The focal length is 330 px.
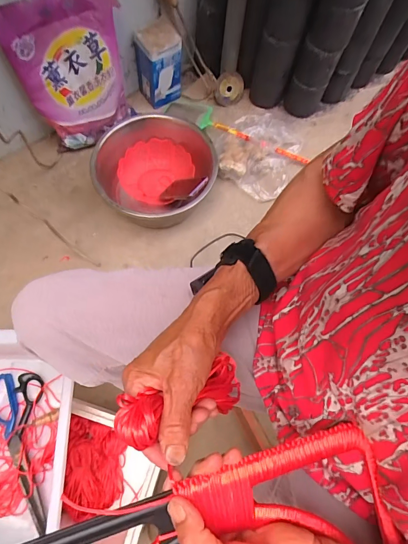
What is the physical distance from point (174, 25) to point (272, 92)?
335mm

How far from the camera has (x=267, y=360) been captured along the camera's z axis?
365 millimetres

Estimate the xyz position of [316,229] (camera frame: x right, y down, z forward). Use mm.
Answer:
(106, -38, 334)

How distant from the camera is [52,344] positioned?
1.166ft

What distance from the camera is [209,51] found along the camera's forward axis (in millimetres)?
1051

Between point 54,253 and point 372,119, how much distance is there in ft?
2.63

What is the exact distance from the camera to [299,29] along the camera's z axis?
0.90 meters

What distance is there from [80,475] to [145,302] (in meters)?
0.45

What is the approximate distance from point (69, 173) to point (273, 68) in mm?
652

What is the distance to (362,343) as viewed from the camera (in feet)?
0.74

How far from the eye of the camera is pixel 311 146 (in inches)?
40.98

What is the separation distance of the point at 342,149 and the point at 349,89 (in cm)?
98.2

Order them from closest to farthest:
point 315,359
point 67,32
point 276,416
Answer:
point 315,359
point 276,416
point 67,32

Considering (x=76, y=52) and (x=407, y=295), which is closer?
(x=407, y=295)

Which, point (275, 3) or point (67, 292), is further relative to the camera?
point (275, 3)

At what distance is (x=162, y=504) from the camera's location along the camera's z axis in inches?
8.94

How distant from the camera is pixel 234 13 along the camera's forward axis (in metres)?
0.87

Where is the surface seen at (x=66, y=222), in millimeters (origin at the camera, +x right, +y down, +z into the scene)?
(-393, -134, 924)

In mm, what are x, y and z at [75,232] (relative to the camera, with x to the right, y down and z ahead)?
(-361, -105, 913)

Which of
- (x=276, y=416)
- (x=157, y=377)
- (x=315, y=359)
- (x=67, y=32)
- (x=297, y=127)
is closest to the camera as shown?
(x=157, y=377)

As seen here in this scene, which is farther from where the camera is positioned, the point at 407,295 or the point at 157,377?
the point at 157,377

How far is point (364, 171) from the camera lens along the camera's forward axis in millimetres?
275

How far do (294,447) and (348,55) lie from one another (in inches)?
40.23
